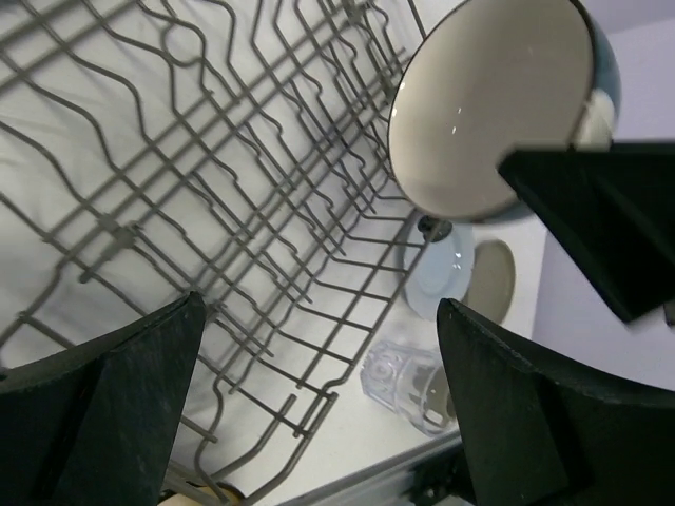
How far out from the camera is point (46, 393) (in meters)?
0.070

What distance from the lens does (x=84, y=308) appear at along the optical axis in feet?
0.869

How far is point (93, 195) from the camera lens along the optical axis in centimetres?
25.7

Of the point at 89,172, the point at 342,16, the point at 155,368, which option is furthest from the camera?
the point at 342,16

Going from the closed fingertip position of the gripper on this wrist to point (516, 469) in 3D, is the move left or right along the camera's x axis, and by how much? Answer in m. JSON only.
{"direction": "right", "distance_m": 0.043}

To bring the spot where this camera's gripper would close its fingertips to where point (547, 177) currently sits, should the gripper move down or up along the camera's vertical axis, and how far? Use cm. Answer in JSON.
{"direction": "up", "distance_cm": 4.7}

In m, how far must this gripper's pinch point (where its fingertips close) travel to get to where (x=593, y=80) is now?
0.145

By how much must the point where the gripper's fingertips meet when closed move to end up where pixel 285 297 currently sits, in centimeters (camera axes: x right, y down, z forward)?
(-3.9, 2.0, 22.2)

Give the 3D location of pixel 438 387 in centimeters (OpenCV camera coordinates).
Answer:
(12.0, 15.4, 48.2)

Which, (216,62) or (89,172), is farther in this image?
(216,62)

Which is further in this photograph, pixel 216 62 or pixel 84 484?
pixel 216 62

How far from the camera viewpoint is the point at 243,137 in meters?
0.321

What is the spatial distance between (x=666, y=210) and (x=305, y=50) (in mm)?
304

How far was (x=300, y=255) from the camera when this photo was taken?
0.375 metres

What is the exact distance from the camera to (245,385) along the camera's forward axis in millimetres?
356

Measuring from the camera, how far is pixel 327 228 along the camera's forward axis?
0.394 m

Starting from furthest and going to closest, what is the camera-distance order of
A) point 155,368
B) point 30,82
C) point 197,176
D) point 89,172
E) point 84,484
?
1. point 197,176
2. point 89,172
3. point 30,82
4. point 155,368
5. point 84,484

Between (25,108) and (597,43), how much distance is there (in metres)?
0.293

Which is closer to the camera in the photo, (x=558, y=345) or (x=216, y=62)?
(x=216, y=62)

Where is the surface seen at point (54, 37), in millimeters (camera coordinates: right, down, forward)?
(-162, -126, 236)

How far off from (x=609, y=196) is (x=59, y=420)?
17.1cm

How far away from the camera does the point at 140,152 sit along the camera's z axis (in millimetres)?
274

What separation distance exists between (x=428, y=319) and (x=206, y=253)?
0.316m

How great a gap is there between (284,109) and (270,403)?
0.854 ft

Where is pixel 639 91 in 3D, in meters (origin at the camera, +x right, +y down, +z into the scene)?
(0.526, -0.285, 0.707)

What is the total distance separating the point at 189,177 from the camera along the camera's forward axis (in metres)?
0.297
